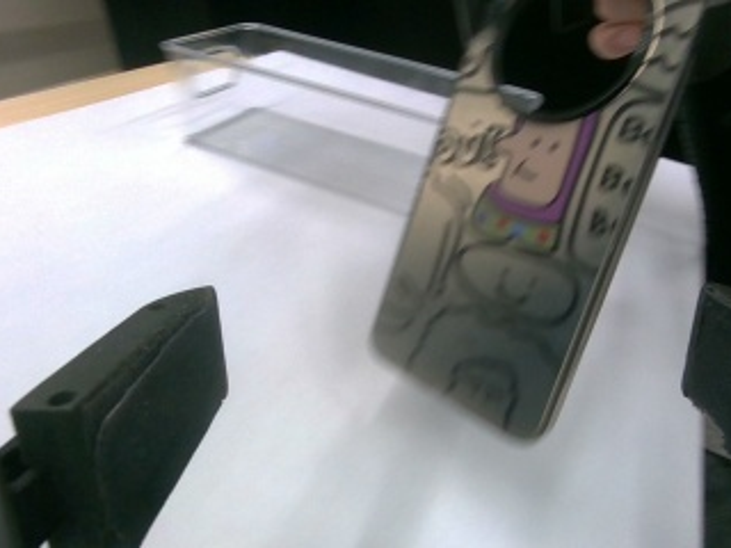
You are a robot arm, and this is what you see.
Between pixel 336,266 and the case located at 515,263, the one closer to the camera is the case located at 515,263.
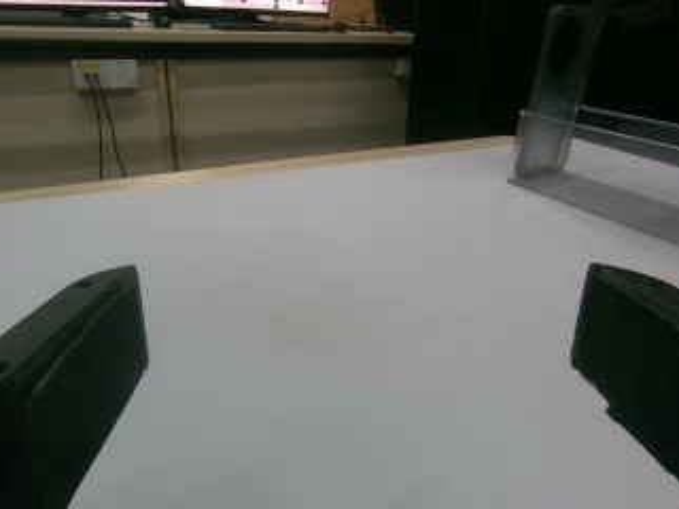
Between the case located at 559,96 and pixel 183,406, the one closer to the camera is pixel 183,406.
